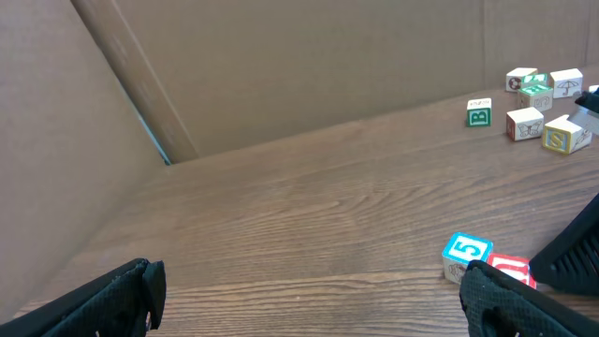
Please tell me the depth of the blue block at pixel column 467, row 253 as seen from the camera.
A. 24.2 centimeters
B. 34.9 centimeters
A
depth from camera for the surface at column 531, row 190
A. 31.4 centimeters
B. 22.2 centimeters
A
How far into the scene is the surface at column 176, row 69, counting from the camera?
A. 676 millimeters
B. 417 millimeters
A
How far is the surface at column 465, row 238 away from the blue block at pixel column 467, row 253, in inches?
0.6 inches.
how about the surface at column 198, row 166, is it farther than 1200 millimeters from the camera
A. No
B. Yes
A
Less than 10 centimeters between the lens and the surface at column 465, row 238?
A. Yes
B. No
B
